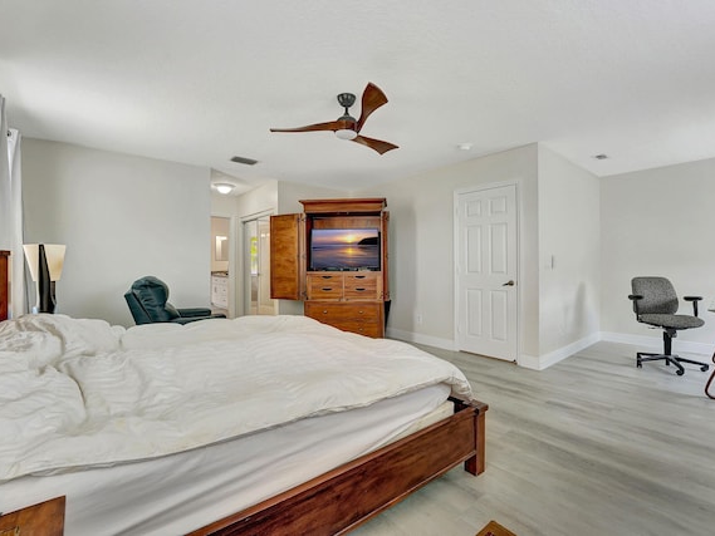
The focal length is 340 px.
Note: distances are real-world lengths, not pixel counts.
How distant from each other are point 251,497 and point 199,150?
144 inches

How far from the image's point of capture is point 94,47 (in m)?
2.03

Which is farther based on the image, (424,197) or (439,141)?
(424,197)

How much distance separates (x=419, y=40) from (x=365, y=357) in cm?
180

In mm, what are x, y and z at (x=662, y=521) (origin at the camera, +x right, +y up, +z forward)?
(1329, -1102, 1426)

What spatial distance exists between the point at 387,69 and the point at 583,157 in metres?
3.08

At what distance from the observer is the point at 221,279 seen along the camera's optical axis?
724cm

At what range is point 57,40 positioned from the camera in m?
1.98

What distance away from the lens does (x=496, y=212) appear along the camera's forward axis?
387cm

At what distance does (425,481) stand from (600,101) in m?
3.00

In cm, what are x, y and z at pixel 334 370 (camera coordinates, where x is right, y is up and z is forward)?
(-10, -47, 154)

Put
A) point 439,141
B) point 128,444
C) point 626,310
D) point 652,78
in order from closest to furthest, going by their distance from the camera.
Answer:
point 128,444 → point 652,78 → point 439,141 → point 626,310

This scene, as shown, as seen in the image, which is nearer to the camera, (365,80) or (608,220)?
(365,80)

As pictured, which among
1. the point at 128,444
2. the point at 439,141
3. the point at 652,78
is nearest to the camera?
the point at 128,444

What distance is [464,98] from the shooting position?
101 inches

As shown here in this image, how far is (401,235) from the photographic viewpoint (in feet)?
16.6

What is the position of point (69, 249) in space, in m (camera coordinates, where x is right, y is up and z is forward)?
(-3.02, 0.20, 3.64)

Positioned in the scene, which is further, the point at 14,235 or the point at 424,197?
the point at 424,197

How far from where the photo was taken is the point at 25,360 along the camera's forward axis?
4.39ft

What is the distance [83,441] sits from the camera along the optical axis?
0.90 m

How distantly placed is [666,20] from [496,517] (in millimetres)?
2635

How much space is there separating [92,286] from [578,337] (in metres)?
5.79

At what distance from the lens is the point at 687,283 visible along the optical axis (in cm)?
411
